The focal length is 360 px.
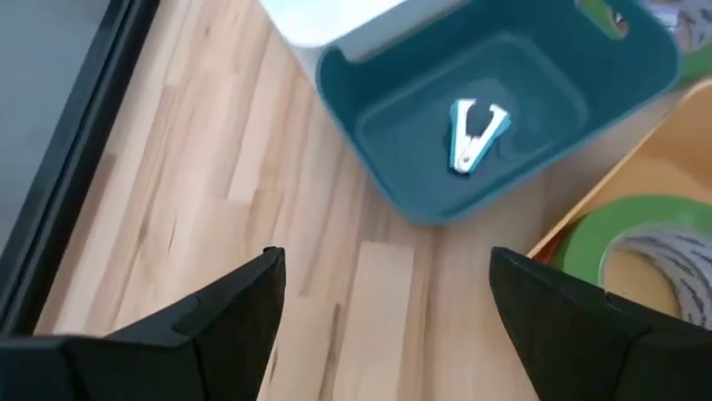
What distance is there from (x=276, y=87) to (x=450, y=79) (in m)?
0.157

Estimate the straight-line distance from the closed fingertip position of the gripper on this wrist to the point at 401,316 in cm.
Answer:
17.1

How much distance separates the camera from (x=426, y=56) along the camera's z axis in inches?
11.73

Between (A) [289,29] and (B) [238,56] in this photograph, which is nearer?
(A) [289,29]

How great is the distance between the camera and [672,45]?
215 millimetres

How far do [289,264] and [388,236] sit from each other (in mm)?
82

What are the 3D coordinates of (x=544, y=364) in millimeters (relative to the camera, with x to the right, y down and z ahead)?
(42, 37, 81)

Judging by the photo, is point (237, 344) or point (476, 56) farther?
point (476, 56)

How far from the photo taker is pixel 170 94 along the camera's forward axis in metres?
0.344

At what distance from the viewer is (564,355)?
75 millimetres

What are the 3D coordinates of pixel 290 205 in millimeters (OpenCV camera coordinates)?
(-57, 1, 300)

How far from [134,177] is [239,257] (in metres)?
0.129

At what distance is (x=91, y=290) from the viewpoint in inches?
11.68

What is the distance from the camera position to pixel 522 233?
274mm

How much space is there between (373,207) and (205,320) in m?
0.233

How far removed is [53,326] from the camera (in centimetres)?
29.1

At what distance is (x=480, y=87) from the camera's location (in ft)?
1.002

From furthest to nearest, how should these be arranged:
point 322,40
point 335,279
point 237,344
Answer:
point 335,279
point 322,40
point 237,344

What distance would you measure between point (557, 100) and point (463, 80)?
0.078 meters

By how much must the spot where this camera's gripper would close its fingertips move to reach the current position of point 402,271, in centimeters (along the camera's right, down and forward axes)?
(2.3, 3.2, 16.6)

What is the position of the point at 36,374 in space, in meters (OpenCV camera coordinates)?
(-0.032, 0.017, 0.035)

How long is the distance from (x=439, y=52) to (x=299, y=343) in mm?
259

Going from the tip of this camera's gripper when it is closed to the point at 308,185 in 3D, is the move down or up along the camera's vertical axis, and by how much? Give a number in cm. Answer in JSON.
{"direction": "up", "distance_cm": 3.5}

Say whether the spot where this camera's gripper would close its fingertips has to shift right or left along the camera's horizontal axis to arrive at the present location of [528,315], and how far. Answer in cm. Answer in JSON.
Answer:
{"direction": "right", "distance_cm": 3.1}

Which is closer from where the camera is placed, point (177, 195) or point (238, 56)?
point (177, 195)

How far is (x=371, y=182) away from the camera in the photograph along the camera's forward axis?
11.73 inches

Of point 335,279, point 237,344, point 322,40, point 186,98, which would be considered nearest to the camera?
point 237,344
